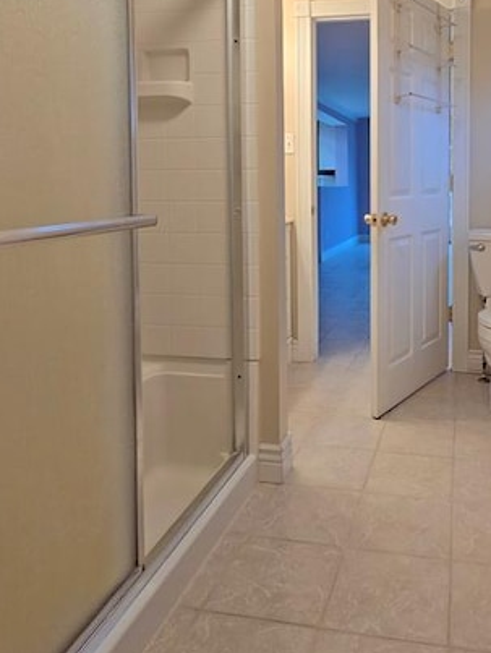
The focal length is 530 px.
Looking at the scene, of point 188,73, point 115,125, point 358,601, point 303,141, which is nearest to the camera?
point 115,125

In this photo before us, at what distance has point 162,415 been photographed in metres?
2.03

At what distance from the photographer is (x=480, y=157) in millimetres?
2529

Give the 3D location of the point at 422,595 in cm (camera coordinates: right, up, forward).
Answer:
(46, -65, 145)

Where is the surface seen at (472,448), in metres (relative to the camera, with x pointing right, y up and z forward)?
(0.90, -0.46, 2.10)

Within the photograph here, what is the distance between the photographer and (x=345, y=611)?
1.44 m

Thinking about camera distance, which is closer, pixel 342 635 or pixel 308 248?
pixel 342 635

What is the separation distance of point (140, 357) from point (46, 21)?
0.76 m

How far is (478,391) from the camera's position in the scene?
2621 millimetres

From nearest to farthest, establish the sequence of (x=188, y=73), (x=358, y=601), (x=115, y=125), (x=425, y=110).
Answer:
(x=115, y=125) < (x=358, y=601) < (x=188, y=73) < (x=425, y=110)

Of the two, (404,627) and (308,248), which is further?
(308,248)

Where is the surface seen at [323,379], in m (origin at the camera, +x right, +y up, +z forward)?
(0.44, -0.25, 2.94)

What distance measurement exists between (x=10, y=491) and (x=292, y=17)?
8.62ft

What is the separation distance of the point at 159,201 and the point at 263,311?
1.69ft

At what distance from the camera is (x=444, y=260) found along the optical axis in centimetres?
270

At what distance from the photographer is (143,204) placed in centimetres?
172

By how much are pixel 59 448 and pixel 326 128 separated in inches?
280

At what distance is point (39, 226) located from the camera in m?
1.03

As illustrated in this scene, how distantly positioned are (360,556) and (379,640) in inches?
11.0

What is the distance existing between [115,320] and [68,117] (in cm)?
46

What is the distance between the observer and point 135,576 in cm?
146

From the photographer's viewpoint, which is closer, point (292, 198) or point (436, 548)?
point (436, 548)

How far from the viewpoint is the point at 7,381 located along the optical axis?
41.1 inches
